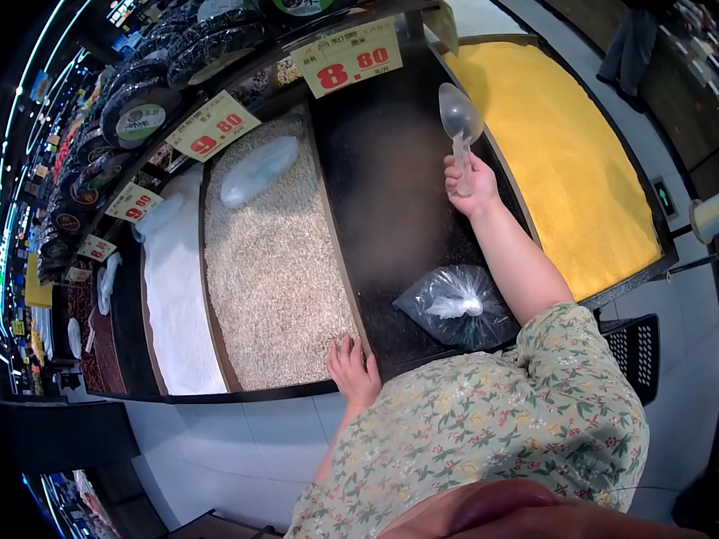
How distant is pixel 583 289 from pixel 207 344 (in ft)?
3.10

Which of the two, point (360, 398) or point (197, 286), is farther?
point (197, 286)

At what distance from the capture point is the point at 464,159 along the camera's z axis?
417 mm

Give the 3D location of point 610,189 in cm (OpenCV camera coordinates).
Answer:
(49.2, -16.0, 36.1)

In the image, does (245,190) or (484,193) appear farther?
(245,190)

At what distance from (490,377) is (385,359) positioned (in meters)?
0.29

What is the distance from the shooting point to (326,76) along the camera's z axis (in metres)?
0.48

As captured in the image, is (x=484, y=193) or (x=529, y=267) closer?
(x=529, y=267)

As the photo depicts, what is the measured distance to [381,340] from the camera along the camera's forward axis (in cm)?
54.0

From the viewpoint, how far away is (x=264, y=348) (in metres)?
0.62

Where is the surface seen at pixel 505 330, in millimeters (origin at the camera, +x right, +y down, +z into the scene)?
(257, 112, 437)

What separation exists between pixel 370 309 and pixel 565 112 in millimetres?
600

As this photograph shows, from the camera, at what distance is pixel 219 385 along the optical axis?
26.28 inches

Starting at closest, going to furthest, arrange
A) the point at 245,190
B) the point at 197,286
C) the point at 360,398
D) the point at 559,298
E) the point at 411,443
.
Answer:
the point at 411,443
the point at 559,298
the point at 360,398
the point at 245,190
the point at 197,286

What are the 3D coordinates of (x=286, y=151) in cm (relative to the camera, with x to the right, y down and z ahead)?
(-18.2, -28.0, 61.1)

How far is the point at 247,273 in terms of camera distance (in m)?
0.64

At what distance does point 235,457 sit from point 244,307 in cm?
217.3

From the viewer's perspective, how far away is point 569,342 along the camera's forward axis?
236mm

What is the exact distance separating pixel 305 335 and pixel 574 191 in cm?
64.3

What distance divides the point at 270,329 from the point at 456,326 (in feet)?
1.32

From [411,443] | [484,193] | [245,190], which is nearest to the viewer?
[411,443]

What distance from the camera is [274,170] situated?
60.4cm

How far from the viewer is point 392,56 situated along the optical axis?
1.522 feet
